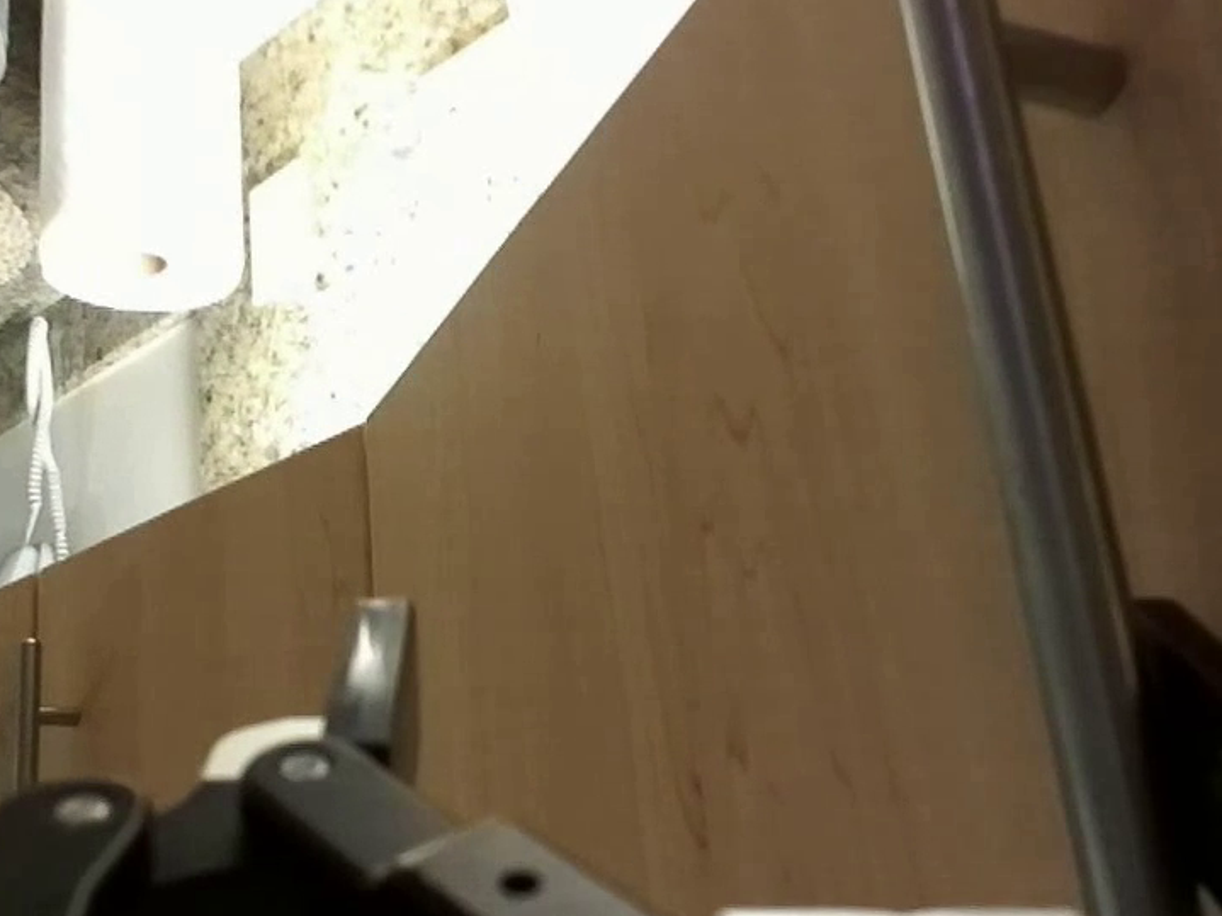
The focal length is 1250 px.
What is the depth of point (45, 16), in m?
1.01
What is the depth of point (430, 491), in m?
0.45
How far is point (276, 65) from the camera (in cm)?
115.4
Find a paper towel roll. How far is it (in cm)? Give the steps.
Location: (140, 75)
Endpoints: (43, 112), (238, 112)
Span in the image = 238 - 43 = 195 px
Real span: about 15.1 cm
Depth = focal length * real span / span in the image = 1250 * 15.1 / 195 = 96.8 cm
